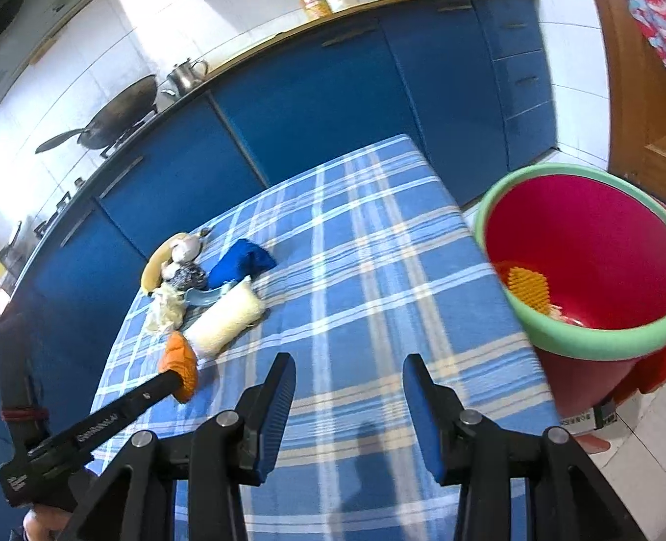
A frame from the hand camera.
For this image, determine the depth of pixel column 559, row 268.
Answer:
Estimated at 34 centimeters.
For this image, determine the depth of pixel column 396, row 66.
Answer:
Estimated at 67 centimeters.
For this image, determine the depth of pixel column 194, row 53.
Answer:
Estimated at 83 centimeters.
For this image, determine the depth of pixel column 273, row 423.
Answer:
Estimated at 8 centimeters.
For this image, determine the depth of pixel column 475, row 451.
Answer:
Estimated at 6 centimeters.
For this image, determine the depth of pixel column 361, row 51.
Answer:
Estimated at 62 centimeters.
